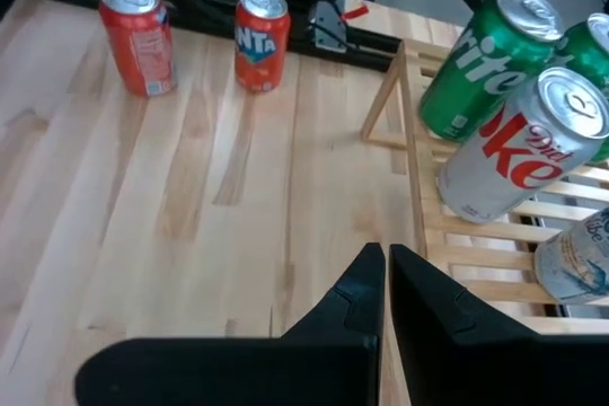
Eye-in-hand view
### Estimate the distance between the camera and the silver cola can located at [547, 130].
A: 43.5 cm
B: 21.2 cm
B

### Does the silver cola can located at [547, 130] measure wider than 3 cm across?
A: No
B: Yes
B

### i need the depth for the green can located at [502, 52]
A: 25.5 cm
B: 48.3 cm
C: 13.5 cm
A

